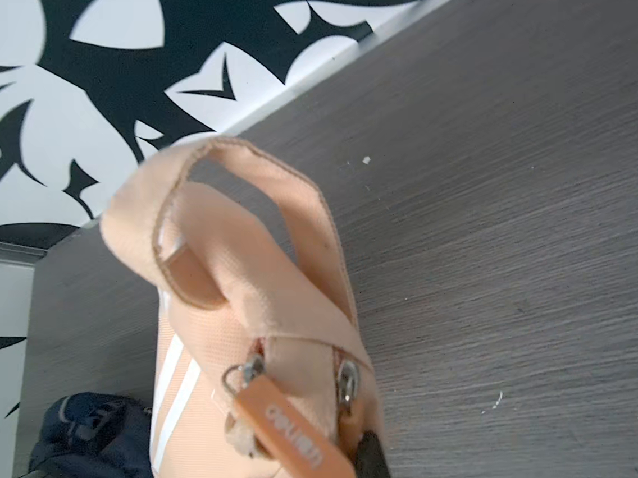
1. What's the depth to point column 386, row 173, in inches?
13.4
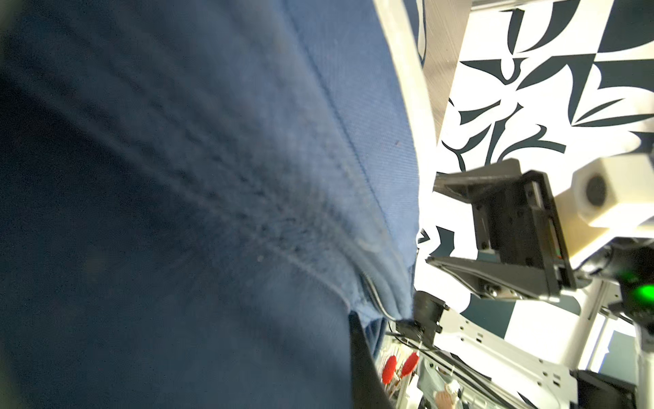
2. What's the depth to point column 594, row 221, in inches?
5.4
